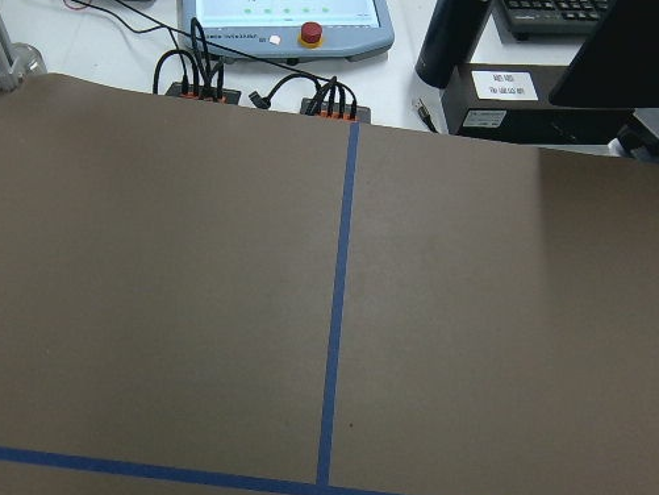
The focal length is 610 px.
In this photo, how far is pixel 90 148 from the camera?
630 millimetres

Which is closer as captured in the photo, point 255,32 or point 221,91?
point 221,91

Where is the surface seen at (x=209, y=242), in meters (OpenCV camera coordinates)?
(-0.117, -0.004, 0.591)

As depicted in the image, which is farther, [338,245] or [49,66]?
[49,66]

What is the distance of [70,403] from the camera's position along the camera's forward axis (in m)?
0.49

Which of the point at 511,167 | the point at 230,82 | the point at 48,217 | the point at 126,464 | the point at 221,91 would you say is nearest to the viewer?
the point at 126,464

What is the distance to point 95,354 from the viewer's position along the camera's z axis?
1.703 ft

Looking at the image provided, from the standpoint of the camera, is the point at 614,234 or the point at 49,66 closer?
the point at 614,234

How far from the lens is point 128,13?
0.89m

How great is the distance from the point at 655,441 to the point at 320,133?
44.4cm

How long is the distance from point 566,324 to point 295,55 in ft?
1.66

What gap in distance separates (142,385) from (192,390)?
4.3 cm

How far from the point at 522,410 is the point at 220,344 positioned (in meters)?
0.28

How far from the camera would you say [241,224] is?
0.61 meters

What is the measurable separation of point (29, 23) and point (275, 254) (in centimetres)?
55.9

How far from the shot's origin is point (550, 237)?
648mm

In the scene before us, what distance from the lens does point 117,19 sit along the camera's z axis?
879 millimetres

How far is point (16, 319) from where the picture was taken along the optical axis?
0.53 meters

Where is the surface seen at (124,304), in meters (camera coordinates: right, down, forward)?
(-0.187, 0.052, 0.547)

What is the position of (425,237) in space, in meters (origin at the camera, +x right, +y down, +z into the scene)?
(0.098, -0.010, 0.627)

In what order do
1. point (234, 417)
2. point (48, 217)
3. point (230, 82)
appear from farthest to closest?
point (230, 82) > point (48, 217) > point (234, 417)

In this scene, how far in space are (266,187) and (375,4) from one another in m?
0.43

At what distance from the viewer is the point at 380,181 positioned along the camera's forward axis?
0.66 meters
